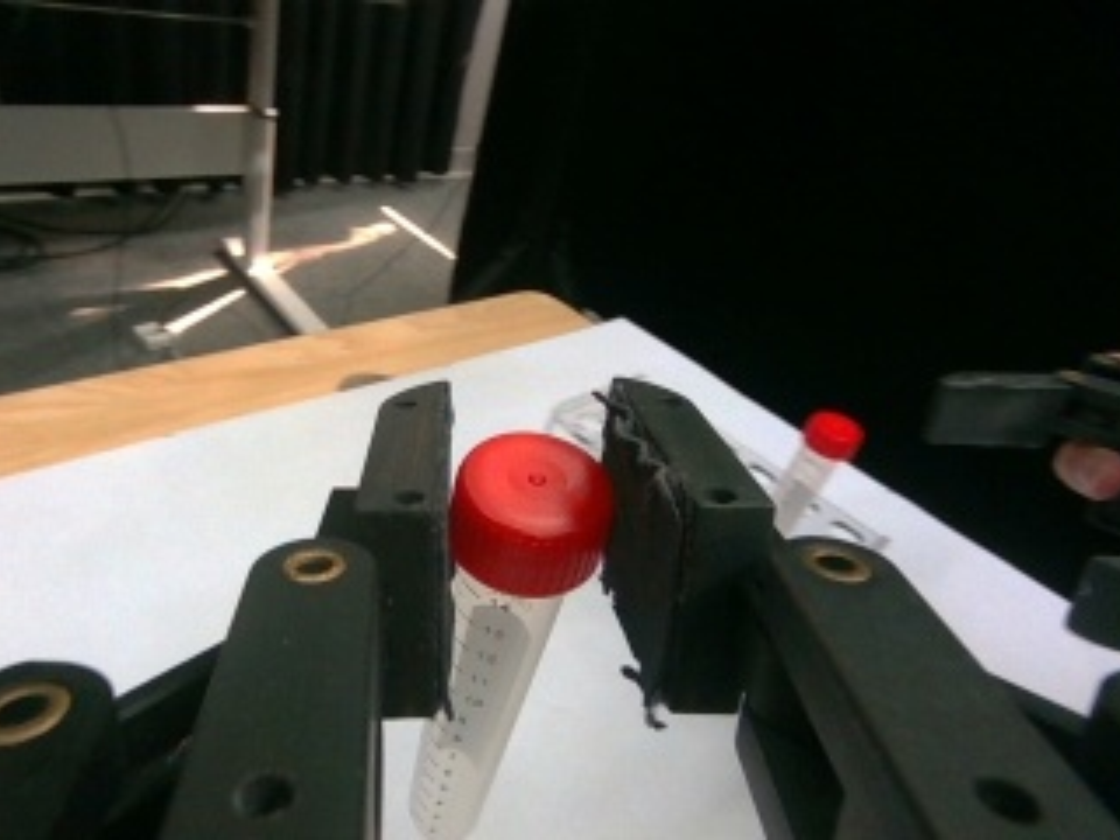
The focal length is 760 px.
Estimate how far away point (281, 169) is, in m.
2.29
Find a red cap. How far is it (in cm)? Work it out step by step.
Position in the image: (533, 491)
Opposite edges: (532, 435), (532, 596)
Size in pixels = 596 - 435 = 161 px
Real size ≈ 2.0 cm
Distance = focal length * real size / size in pixels = 760 * 2.0 / 161 = 9.4 cm
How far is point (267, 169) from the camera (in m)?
1.73
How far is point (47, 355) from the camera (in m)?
1.45
